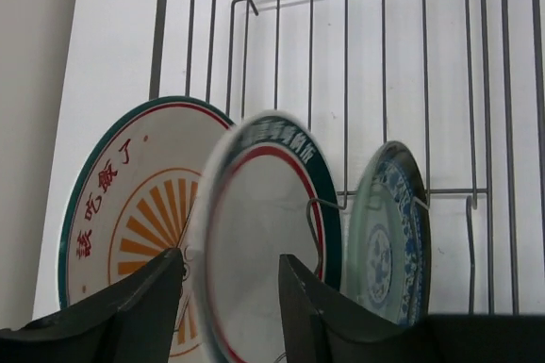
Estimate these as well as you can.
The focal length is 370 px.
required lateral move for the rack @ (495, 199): Right
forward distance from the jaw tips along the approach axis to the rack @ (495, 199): 110 mm
